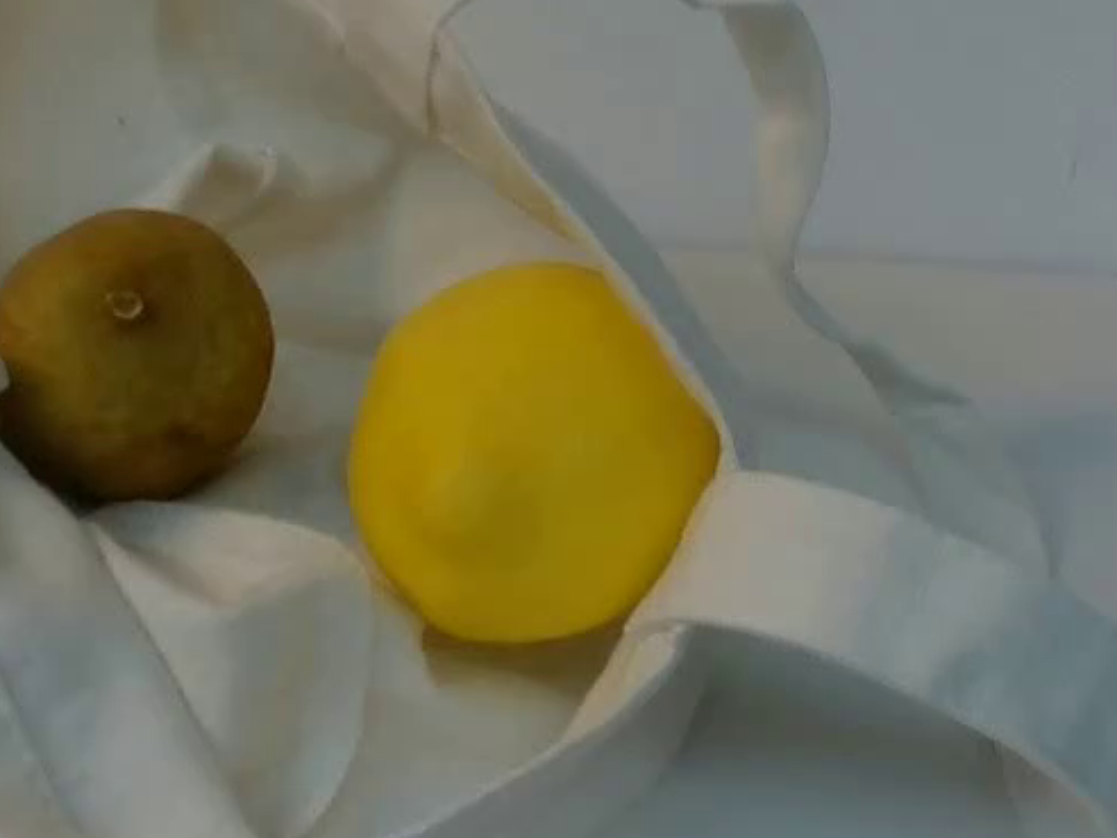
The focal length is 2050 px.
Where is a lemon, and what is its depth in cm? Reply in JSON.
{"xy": [527, 428], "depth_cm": 33.7}
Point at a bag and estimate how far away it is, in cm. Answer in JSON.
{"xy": [85, 23], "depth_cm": 43.6}
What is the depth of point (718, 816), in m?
0.381
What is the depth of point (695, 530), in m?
0.323
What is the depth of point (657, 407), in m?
0.342
